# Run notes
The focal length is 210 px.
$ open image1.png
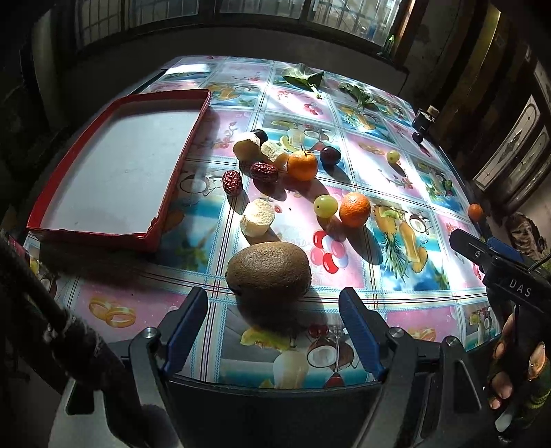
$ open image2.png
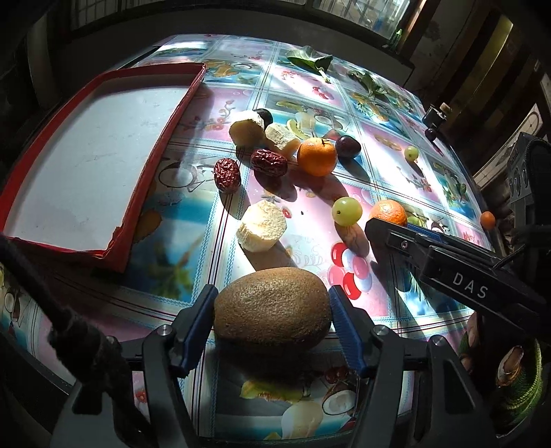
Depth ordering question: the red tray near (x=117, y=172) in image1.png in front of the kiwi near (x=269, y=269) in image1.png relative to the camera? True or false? false
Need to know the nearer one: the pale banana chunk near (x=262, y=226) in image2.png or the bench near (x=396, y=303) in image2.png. pale banana chunk
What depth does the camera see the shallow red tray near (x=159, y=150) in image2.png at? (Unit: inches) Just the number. 5.3
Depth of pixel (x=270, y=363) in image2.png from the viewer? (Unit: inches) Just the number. 4.2
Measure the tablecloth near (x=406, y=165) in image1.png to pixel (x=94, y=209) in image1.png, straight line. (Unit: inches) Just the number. 18.5
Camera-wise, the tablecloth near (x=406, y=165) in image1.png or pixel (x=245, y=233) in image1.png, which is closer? pixel (x=245, y=233) in image1.png
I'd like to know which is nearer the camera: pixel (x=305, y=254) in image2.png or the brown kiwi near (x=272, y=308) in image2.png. brown kiwi near (x=272, y=308) in image2.png
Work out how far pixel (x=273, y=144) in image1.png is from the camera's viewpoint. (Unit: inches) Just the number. 9.0
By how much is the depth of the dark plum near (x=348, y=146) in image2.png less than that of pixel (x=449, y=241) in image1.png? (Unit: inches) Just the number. 1.6
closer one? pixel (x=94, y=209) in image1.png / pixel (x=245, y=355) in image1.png pixel (x=245, y=355) in image1.png
